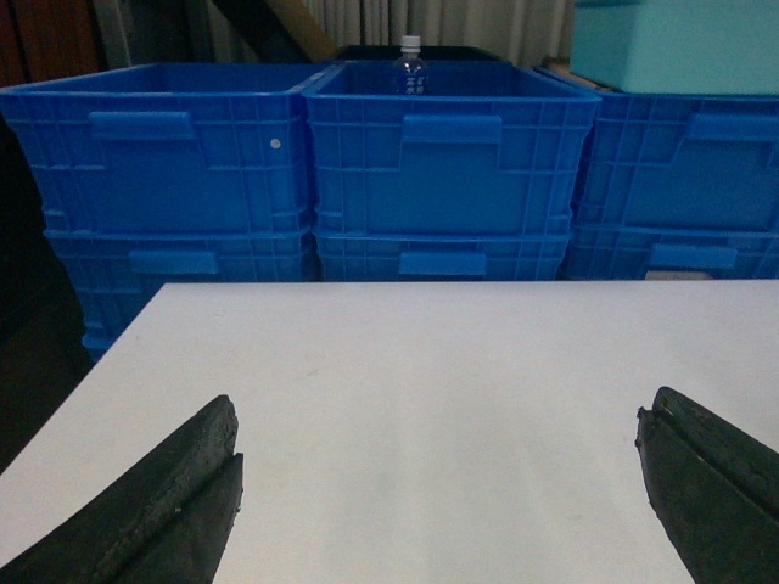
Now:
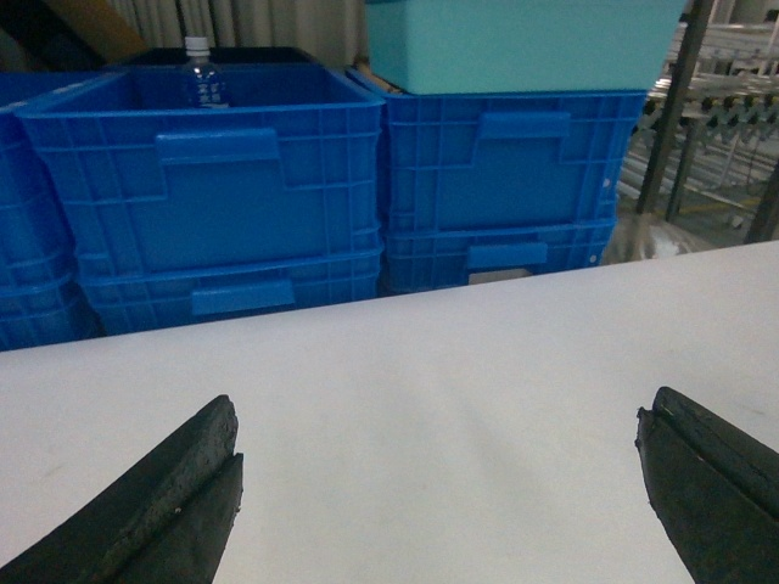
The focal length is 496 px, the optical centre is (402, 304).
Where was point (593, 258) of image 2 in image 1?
out of view
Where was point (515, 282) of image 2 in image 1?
[699, 284]
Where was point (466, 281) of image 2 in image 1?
[643, 277]
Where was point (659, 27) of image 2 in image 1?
out of view
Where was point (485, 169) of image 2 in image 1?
[683, 169]
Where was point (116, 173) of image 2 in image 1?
[365, 146]
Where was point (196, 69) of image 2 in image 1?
[406, 64]
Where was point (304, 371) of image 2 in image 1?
[500, 332]
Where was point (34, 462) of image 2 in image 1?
[293, 367]
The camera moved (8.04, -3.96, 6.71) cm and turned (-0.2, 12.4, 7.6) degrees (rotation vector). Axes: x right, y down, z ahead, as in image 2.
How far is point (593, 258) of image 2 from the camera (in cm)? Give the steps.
Match in image 1: out of view, so can't triangulate
Estimated depth ≈ 66.9 cm
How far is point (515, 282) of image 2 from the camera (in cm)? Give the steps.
Match in image 1: (699, 284)
Lens distortion: small
Without the rotation = (699, 284) rotated by (0.2, -12.4, -7.6) degrees = (564, 256)
Shift in x = 564 − 515 = 49 px
Pixels from centre = 564 − 402 = 162 px
Depth = (focal length × move right − pixels from centre × move ahead) / shift = (496 × 8.04 − 162 × 6.71) / 49 = (3987.84 − 1087.02) / 49 = 2900.82 / 49 = 59.2 cm
